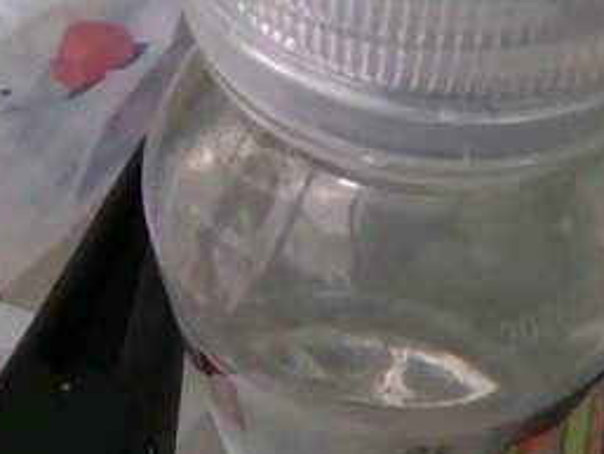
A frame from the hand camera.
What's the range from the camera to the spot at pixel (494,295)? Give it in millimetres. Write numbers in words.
seventy-three millimetres
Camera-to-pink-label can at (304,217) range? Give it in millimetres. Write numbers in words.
not in view
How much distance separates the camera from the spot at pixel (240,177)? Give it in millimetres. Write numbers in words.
seventy-four millimetres
